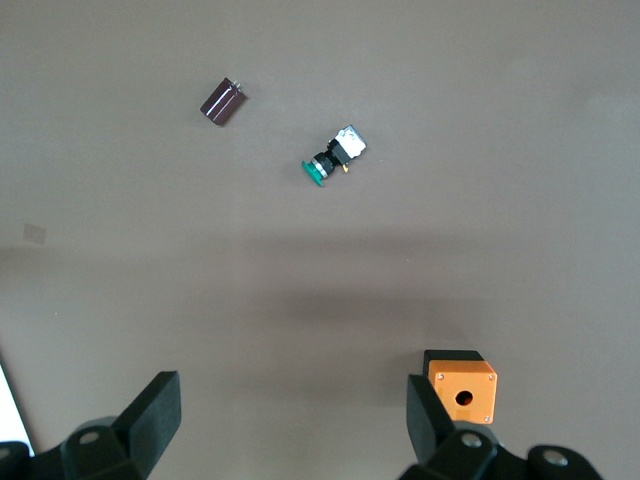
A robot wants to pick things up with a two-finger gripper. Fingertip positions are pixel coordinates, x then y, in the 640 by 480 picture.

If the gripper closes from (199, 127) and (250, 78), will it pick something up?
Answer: Yes

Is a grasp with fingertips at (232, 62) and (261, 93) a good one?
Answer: No

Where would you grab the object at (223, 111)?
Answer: [[209, 89], [240, 118]]

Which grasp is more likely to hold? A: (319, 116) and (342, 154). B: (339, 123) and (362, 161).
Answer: B

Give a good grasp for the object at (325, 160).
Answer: [[321, 139], [350, 177]]

